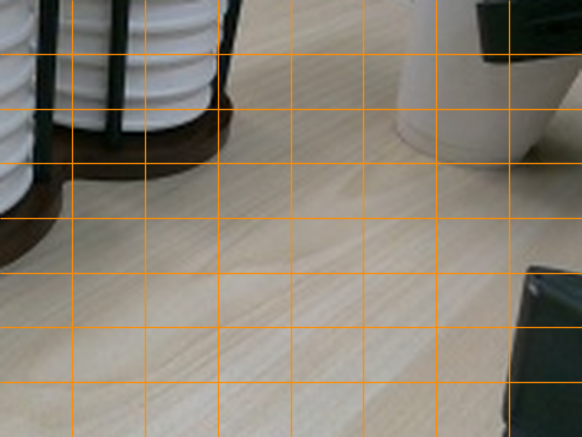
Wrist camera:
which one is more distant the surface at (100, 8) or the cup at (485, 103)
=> the cup at (485, 103)
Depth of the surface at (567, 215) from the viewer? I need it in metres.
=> 0.318 m
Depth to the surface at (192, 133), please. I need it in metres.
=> 0.296 m
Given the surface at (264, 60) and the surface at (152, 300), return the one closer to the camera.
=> the surface at (152, 300)
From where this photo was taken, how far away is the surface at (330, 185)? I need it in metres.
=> 0.306 m
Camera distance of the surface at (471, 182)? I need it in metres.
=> 0.328 m
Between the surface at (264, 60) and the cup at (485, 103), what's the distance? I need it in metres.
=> 0.136 m
